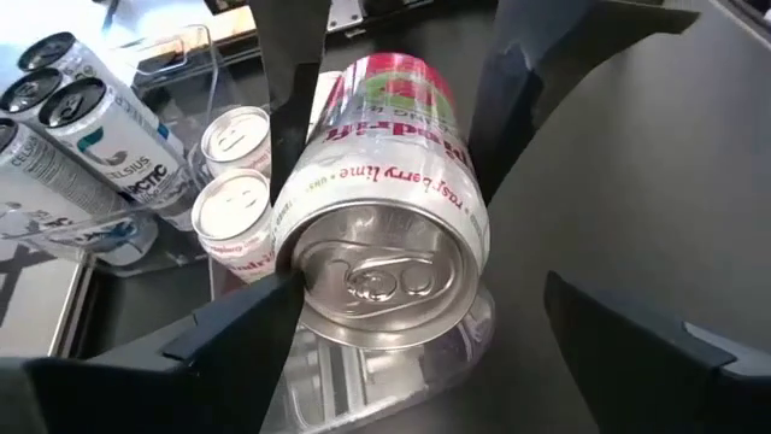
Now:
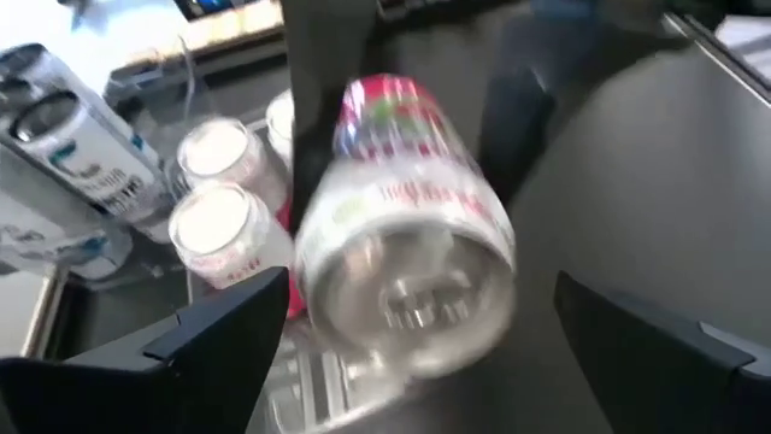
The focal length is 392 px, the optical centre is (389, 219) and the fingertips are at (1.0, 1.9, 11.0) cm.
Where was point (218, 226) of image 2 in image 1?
[238, 212]
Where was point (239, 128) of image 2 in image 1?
[261, 115]
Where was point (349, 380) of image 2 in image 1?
[368, 373]
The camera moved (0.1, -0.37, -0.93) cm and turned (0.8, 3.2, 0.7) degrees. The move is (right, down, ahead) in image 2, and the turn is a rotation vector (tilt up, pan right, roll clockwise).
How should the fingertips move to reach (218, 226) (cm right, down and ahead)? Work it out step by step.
Match in image 1: (238, 212)
Lens distortion: small
Without the rotation = (238, 212) rotated by (-0.8, -3.2, -0.7) degrees = (212, 219)
Shift in y = 219 - 226 = -7 px, too small to triangulate
Depth by eye ≈ 26.4 cm
Right of the camera = (x - centre x) × depth / focal length = (218 - 389) × 26.4 / 392 = -11.5 cm
Down from the camera = (y - centre y) × depth / focal length = (226 - 219) × 26.4 / 392 = 0.5 cm
From the fingertips = (right, down, depth) - fingertips = (-11.5, 0.5, 26.4) - (1.0, 1.9, 11.0) = (-12.5, -1.4, 15.4) cm
Between the fingers? no
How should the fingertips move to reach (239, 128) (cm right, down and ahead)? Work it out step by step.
Match in image 1: (261, 115)
Lens distortion: small
Without the rotation = (261, 115) rotated by (-0.8, -3.2, -0.7) degrees = (236, 121)
Shift in y = 121 - 128 = -7 px, too small to triangulate
Depth by eye ≈ 30.5 cm
Right of the camera ≈ -11.8 cm
Down from the camera ≈ -7.2 cm
From the fingertips = (right, down, depth) - fingertips = (-11.8, -7.2, 30.5) - (1.0, 1.9, 11.0) = (-12.8, -9.1, 19.5) cm
Between the fingers? no
